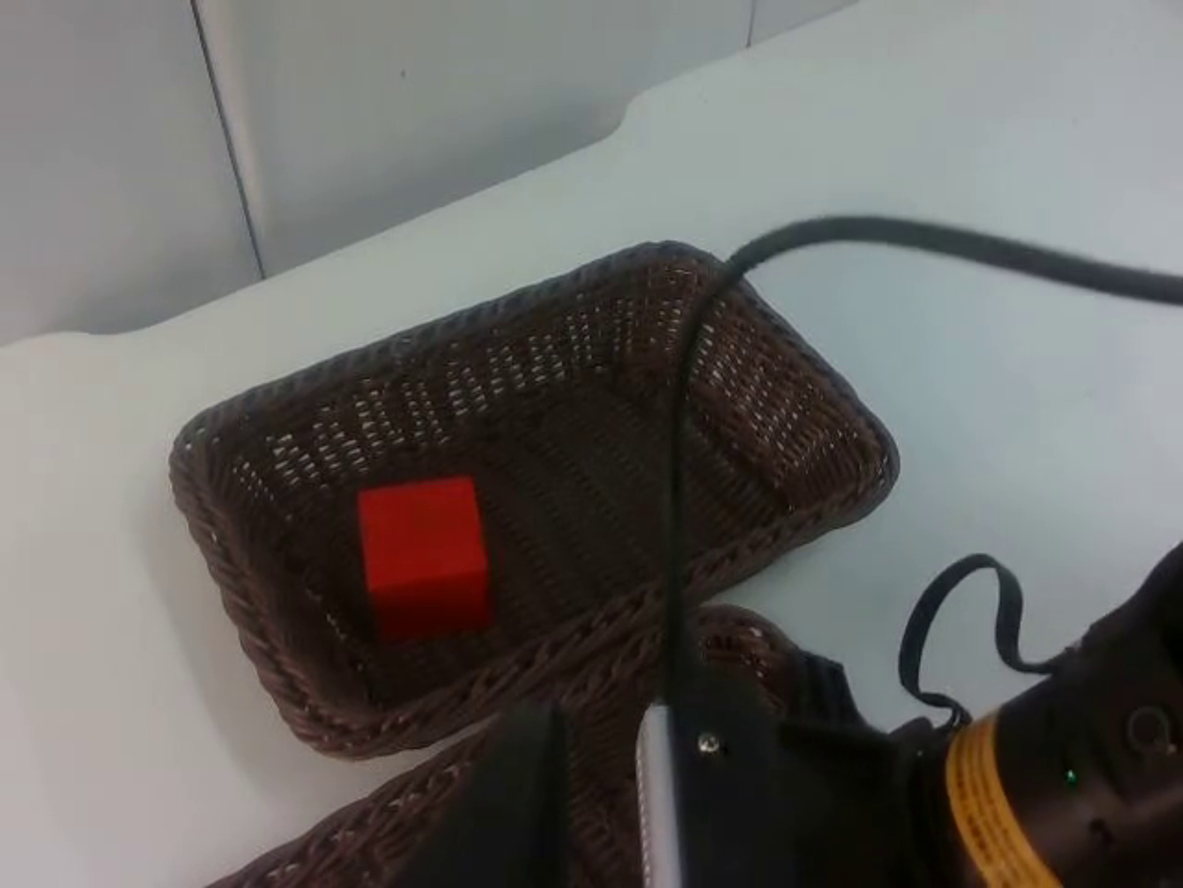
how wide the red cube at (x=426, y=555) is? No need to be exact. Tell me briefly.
My estimate is 5 centimetres.

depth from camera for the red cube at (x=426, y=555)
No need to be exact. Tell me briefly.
I'd say 47 centimetres.

